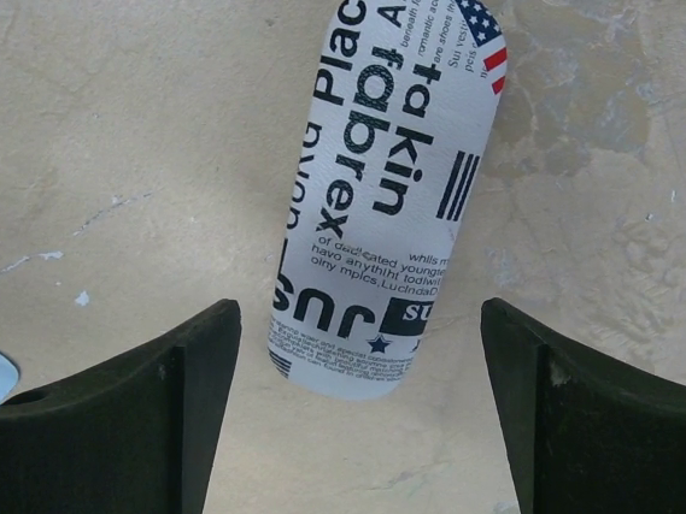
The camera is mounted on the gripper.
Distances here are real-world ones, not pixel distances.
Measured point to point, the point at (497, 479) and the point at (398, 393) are 4 inches apart.
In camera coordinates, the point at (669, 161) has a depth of 8 inches.
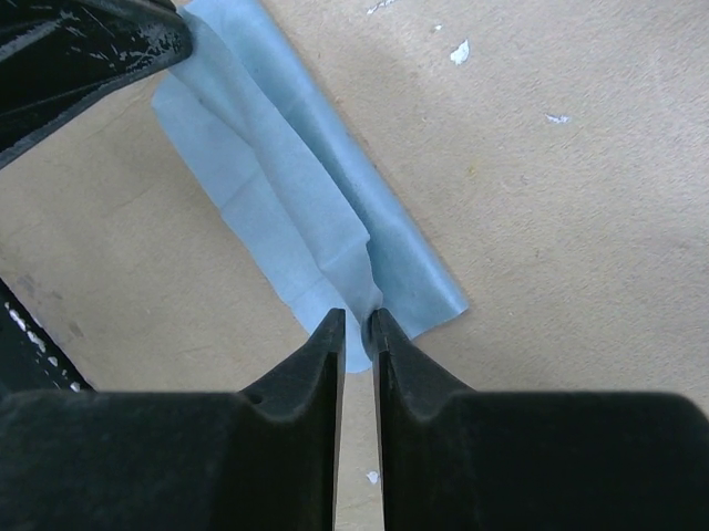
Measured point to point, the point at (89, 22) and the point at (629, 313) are 7 inches apart.
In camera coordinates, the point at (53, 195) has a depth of 8 inches.
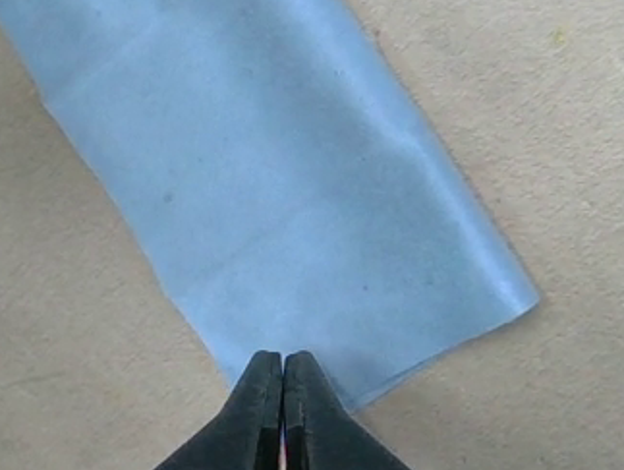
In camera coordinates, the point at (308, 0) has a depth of 6 inches.
